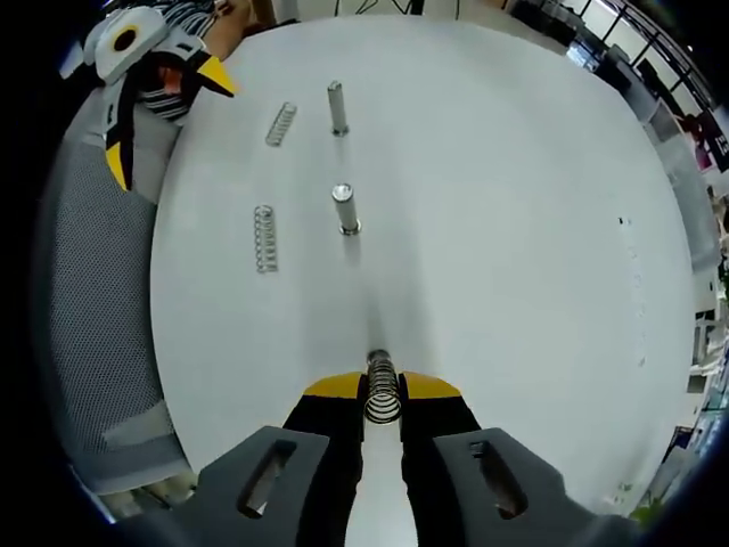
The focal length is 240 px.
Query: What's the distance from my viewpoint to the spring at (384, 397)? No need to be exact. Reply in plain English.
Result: Somewhere near 4 in.
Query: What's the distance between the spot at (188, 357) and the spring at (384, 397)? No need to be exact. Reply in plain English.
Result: They're about 7 in apart.
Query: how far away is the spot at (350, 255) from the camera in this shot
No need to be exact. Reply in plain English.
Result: Roughly 7 in.
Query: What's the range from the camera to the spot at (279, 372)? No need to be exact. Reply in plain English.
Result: I'd say 6 in.
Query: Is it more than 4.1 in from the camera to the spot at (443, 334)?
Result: yes
